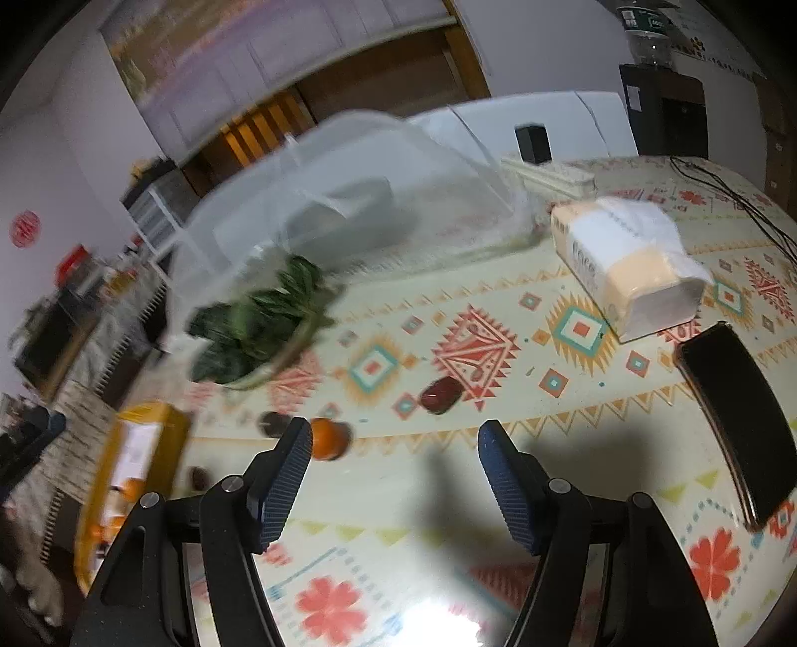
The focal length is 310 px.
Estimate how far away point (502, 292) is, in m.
0.274
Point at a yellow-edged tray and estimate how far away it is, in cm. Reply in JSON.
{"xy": [175, 423], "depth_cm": 29.9}
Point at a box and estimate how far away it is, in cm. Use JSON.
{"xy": [646, 286], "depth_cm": 14.9}
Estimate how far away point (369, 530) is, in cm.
17.5
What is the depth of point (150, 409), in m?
0.330
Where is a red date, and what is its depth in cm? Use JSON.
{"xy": [441, 394], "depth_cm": 20.9}
